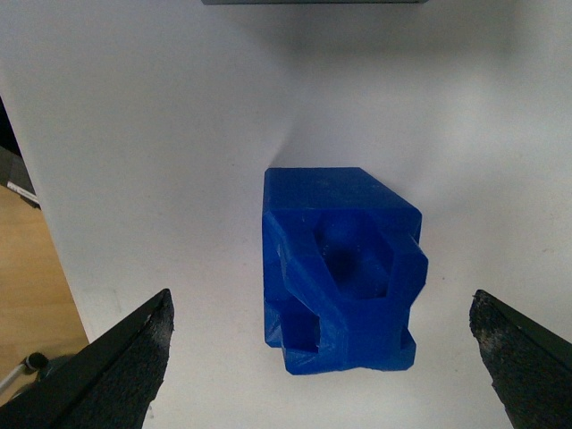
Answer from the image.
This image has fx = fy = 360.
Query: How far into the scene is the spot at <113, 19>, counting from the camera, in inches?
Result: Around 5.2 inches.
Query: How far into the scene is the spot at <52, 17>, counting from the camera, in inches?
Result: Around 5.1 inches.
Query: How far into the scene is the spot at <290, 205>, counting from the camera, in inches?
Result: Around 4.1 inches.
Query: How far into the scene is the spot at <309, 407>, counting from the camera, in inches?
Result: Around 8.0 inches.
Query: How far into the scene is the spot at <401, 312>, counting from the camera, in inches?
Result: Around 3.4 inches.
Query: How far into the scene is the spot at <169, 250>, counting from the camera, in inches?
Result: Around 6.4 inches.
